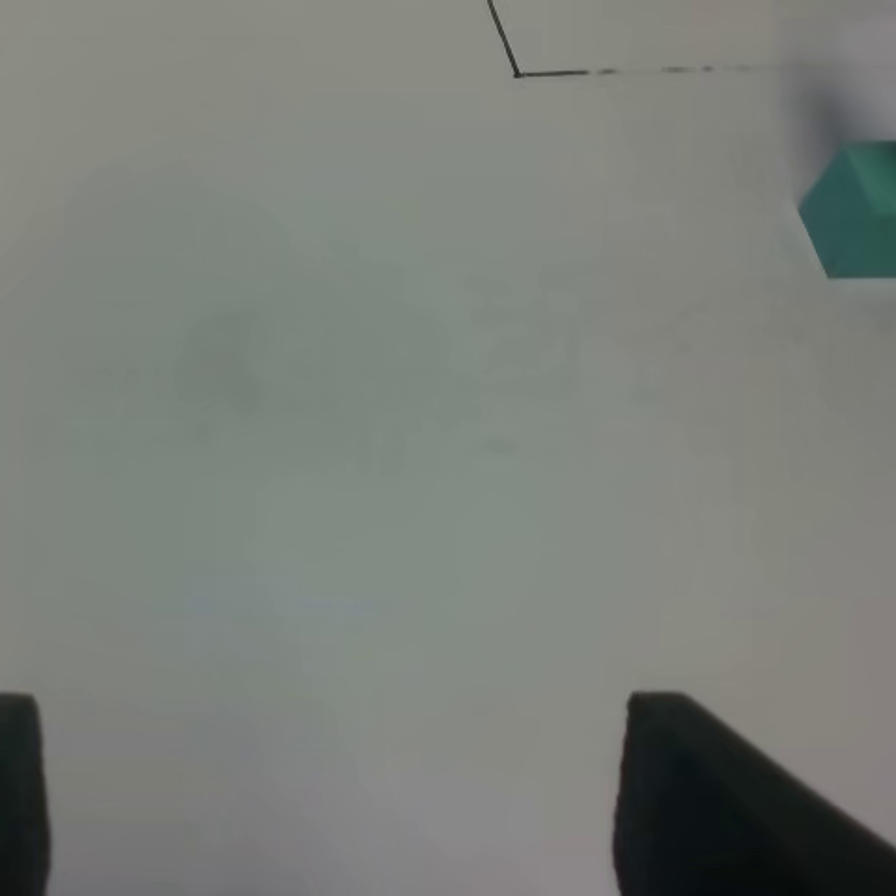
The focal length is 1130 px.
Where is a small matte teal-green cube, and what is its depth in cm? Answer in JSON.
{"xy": [852, 206], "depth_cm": 45.2}
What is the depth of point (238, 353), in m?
0.43
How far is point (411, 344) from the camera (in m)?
0.44
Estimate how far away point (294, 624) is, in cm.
37.3
